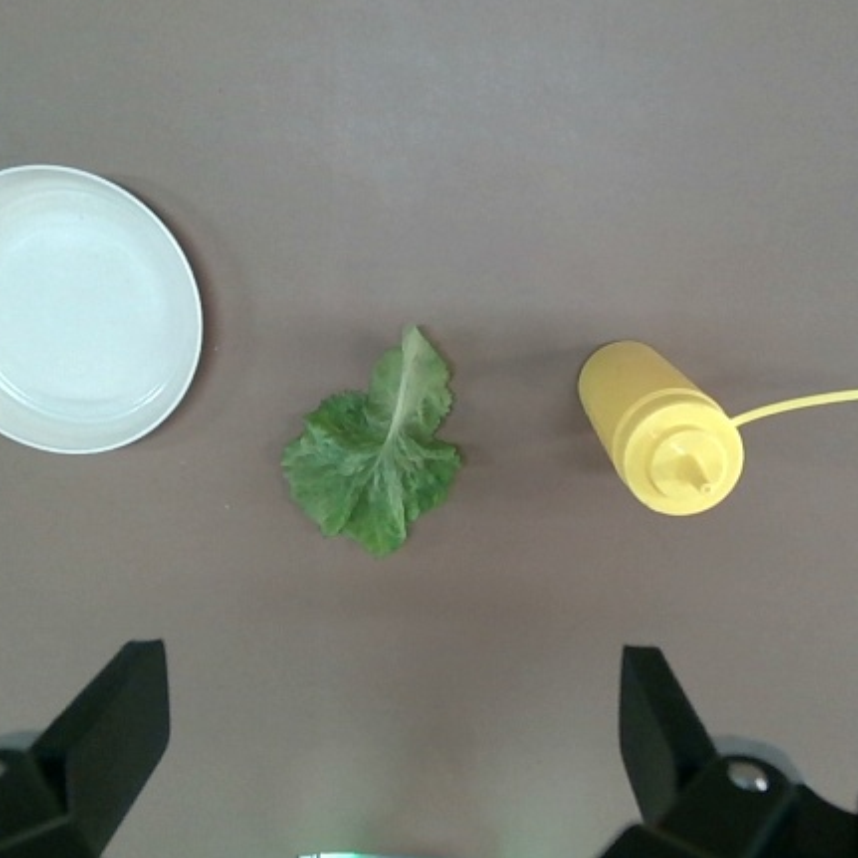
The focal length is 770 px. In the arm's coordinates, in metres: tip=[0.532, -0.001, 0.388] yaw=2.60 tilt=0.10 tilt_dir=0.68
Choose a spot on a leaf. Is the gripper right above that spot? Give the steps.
Leaf: pixel (365, 466)
Spot straight below the gripper: (451, 352)
Error right in the picture ≈ -0.062 m
Error up in the picture ≈ -0.079 m
Picture right, in the arm's axes = (cos(yaw), sin(yaw)) = (cos(2.60), sin(2.60)) = (-0.857, 0.516)
Picture up, in the arm's axes = (-sin(yaw), cos(yaw)) = (-0.516, -0.857)
Move = error right × picture right + error up × picture up = -0.062 × (-0.857, 0.516) + (-0.079) × (-0.516, -0.857) = (0.094, 0.036) m
Goal = tip + move = (0.532, -0.001) + (0.094, 0.036) = (0.626, 0.035) m
Length of the move = √(0.094² + 0.036²) = 0.101 m
Lined up (within 0.02 m)? 0.101 ≥ 0.02, so no
